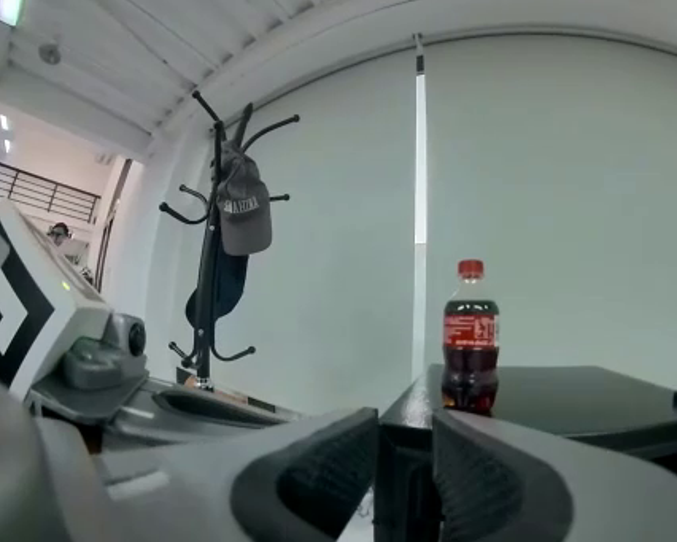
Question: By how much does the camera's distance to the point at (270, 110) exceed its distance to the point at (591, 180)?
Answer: 40.1 inches

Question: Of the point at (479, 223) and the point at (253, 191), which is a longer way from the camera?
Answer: the point at (479, 223)

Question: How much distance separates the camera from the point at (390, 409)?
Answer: 8.8 inches

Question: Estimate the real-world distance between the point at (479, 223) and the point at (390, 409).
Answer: 27.0 inches

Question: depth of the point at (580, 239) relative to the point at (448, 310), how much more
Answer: 10.5 inches

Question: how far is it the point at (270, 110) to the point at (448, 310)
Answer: 70.9 inches

